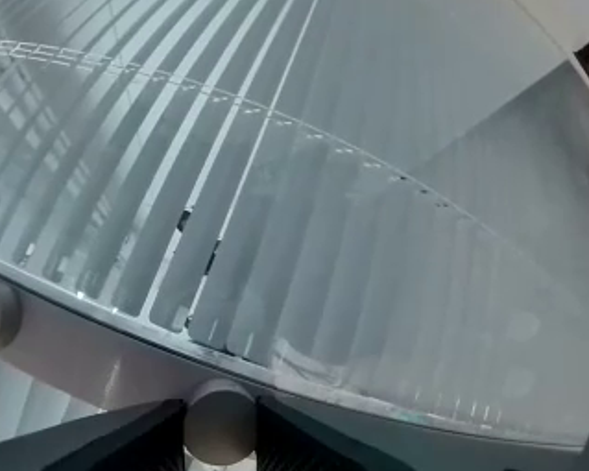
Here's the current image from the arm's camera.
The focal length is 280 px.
What's the range from the camera to the small round knob at <218, 423>? Use a full sentence.
=> Seen from the camera, the small round knob at <218, 423> lies at a depth of 8.2 centimeters.
If you stretched a string from the point at <165, 372> straight to the small round knob at <218, 423>, how long would it be? Reply in plain English.
=> Straight-line distance, the point at <165, 372> to the small round knob at <218, 423>: 2.8 centimeters.
how far between the point at <253, 414> and the point at <202, 375>
Use a full sentence.
=> In the real scene, the point at <253, 414> and the point at <202, 375> are separated by 2.4 centimeters, point to point.
From the camera, how far is the point at <191, 420>? Use a full sentence.
=> In camera coordinates, the point at <191, 420> has a depth of 8.0 centimeters.
How far is the point at <194, 427> from where the picture was taken? Use a full sentence.
=> The camera's distance to the point at <194, 427> comes out to 7.9 centimeters.
What's the camera depth reading for the point at <165, 372>? Use a full sentence.
=> In camera coordinates, the point at <165, 372> has a depth of 8.9 centimeters.
